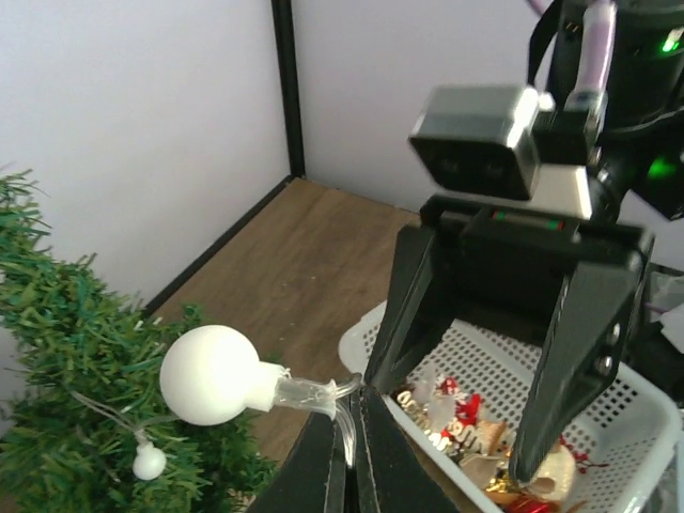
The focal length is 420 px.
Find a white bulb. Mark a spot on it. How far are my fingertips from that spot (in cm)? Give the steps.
Where the fingertips would meet: at (349, 412), depth ≈ 9.5 cm
White bulb: at (151, 460), depth ≈ 21.6 cm
Forward = object depth - fingertip depth = 21.6 - 9.5 = 12.1 cm
Right of the fingertips ≈ -10.2 cm
Down from the fingertips ≈ 6.9 cm
Straight-line distance = √(forward² + right² + down²) = √(12.1² + (-10.2)² + 6.9²) = 17.3 cm
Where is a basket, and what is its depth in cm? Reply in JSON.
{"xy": [631, 428], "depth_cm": 51.6}
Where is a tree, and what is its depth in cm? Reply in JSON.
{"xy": [87, 339], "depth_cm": 20.4}
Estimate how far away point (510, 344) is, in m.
0.632
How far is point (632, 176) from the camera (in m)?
0.235
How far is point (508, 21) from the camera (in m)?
0.665
